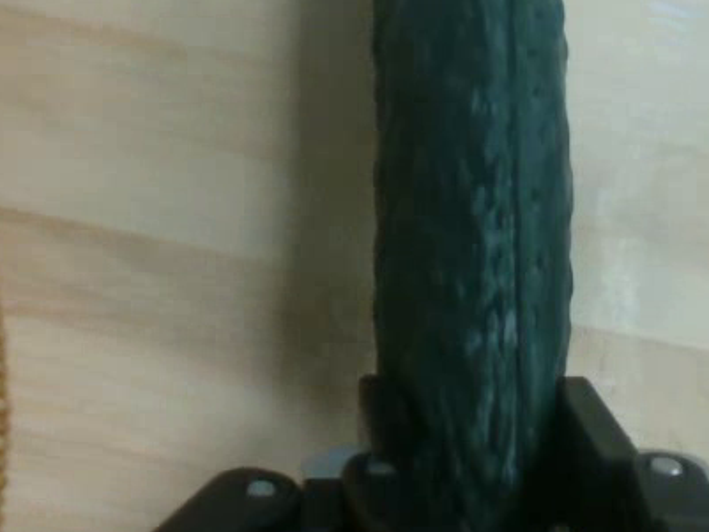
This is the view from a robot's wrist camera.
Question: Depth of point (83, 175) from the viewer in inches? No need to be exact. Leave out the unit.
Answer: 9

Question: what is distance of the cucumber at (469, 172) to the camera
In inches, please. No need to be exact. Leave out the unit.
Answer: 6

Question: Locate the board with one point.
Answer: (161, 172)

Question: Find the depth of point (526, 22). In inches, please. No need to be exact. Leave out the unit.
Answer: 7

